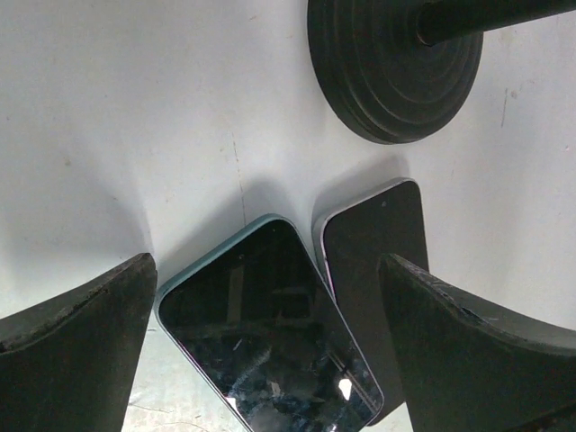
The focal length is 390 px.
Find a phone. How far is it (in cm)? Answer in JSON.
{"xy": [251, 319], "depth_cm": 18.0}
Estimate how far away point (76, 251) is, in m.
0.14
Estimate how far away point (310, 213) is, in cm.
19.5
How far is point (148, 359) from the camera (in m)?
0.16
